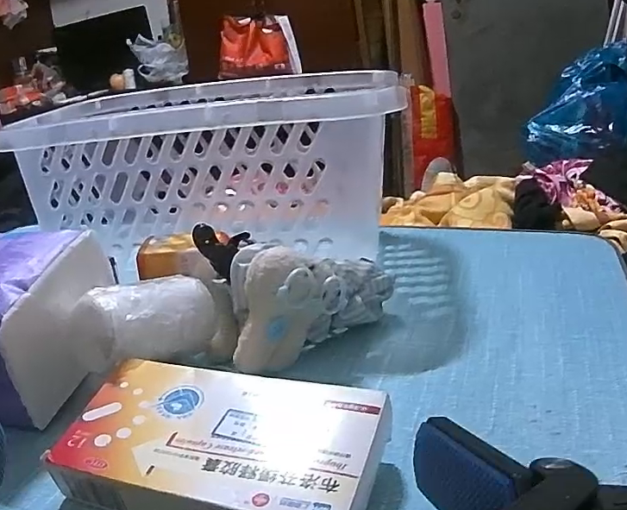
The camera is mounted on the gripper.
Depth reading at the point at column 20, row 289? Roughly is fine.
26 cm
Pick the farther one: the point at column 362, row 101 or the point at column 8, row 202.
The point at column 8, row 202
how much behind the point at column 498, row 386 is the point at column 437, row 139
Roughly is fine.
232 cm
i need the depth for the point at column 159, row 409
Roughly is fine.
24 cm
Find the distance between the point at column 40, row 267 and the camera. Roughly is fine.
28 cm
